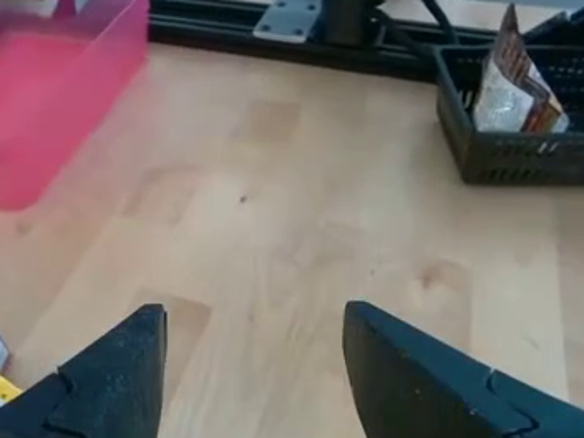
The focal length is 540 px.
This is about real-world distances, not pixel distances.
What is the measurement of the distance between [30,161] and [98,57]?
110 millimetres

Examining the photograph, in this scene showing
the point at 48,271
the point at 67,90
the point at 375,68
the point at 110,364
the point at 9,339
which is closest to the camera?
the point at 110,364

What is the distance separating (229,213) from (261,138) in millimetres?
87

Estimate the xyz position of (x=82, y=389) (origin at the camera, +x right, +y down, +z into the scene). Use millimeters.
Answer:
(-27, 22, 66)

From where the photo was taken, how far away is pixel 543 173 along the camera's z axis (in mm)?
393

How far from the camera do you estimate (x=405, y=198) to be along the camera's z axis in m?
0.389

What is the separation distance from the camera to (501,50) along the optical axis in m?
0.380

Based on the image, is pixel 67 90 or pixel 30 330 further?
pixel 67 90

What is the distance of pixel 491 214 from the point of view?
381 mm

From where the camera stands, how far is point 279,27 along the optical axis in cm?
51.0

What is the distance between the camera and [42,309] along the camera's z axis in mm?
300

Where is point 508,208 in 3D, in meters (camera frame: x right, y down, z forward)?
(0.142, -0.007, 0.388)

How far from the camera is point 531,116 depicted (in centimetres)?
38.5

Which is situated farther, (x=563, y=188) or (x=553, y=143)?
(x=563, y=188)

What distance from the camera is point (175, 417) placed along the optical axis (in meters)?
0.263

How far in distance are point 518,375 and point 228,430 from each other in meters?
0.153

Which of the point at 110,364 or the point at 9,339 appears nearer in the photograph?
the point at 110,364

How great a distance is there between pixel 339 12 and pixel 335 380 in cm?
33.8

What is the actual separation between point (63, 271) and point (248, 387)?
139mm

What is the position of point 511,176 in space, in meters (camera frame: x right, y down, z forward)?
(0.147, -0.029, 0.395)

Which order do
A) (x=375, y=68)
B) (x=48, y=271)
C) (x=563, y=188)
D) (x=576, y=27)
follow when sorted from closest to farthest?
(x=48, y=271)
(x=563, y=188)
(x=576, y=27)
(x=375, y=68)

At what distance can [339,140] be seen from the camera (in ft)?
1.413

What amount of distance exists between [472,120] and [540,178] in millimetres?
67
